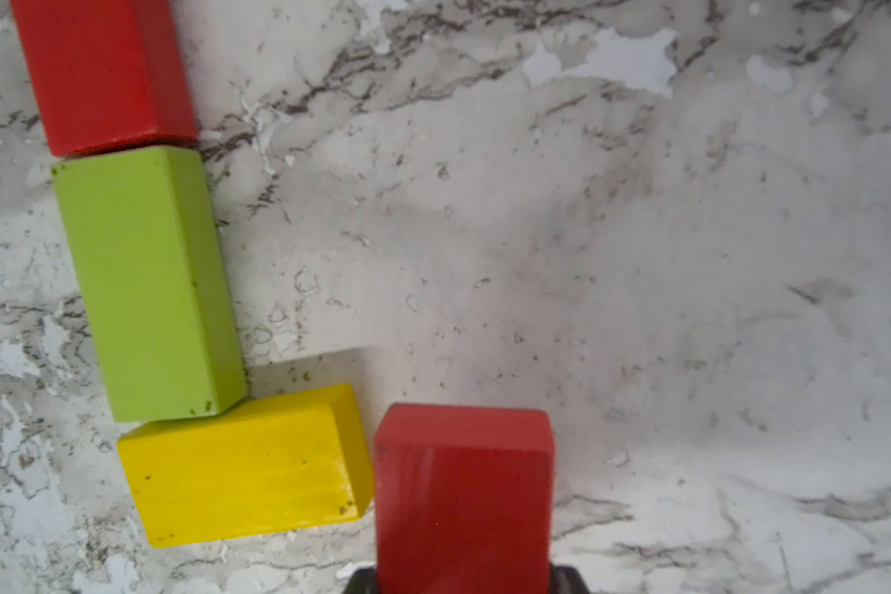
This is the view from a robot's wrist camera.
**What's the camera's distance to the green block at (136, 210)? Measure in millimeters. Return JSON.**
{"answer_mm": 114}

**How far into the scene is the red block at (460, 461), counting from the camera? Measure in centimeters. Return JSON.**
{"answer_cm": 7.7}

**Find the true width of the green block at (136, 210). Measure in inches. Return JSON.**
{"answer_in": 1.3}

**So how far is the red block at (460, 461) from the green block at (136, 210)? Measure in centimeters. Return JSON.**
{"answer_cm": 9.4}

